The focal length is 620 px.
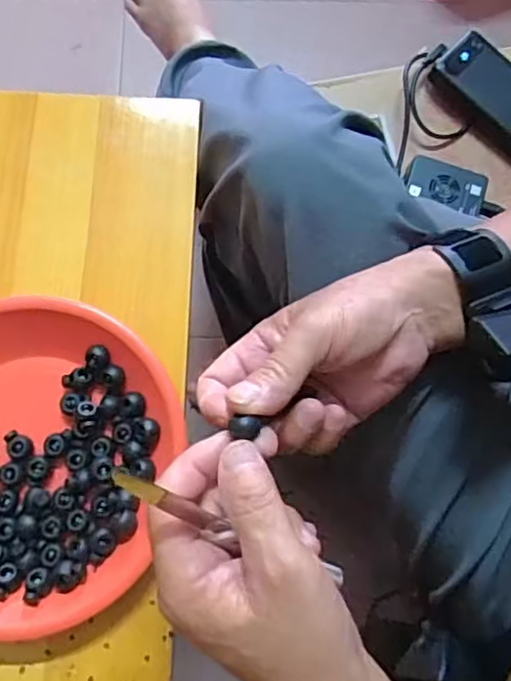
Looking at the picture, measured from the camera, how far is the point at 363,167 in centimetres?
36.2

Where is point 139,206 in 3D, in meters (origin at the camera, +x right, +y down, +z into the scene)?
(-0.083, -0.097, 0.434)

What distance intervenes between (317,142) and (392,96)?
335 millimetres

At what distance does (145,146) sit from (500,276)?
0.260 metres

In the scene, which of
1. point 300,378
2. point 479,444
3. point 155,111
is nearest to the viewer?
point 300,378

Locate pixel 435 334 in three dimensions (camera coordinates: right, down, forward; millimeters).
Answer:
(101, -5, 347)

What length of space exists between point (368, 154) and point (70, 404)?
24.8 cm

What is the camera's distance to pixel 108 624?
397mm

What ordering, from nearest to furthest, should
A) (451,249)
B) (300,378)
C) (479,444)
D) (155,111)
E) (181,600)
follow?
1. (181,600)
2. (300,378)
3. (451,249)
4. (479,444)
5. (155,111)

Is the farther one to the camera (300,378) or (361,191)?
(361,191)

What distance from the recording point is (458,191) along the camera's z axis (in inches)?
23.16

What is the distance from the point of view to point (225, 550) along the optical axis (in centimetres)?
30.4

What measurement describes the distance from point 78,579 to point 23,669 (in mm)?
66

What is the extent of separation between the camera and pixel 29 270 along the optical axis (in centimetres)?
43.3

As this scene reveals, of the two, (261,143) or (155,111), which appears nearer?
(261,143)

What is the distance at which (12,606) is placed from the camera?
380 mm

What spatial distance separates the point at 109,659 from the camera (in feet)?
1.301

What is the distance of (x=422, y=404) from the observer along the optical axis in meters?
0.395

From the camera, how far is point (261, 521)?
10.91 inches

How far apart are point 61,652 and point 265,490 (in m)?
0.205

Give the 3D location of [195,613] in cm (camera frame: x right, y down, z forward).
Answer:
(-2.6, 11.7, 28.1)

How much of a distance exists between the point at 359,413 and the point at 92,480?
17.1 cm

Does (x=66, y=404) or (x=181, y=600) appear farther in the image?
(x=66, y=404)
